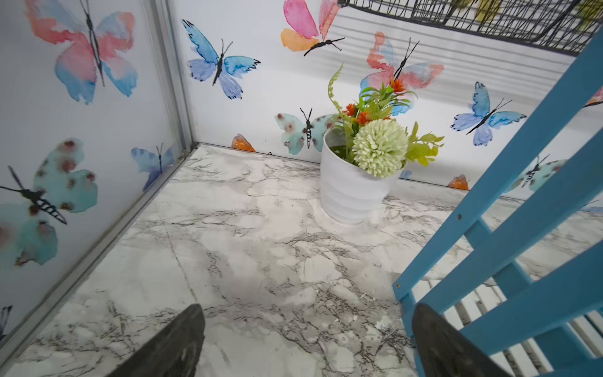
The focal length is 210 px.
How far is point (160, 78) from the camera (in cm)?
39.8
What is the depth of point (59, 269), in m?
0.269
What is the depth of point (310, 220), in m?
0.352
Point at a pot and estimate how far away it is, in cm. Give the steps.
Position in the image: (352, 191)
Opposite edges: (321, 162), (380, 203)
Size in pixels = √((380 − 321)² + (203 − 162)²) = 72 px
Physical size ≈ 10.5 cm
Distance = focal length × physical size / size in pixels = 210 × 10.5 / 72 = 30.6 cm
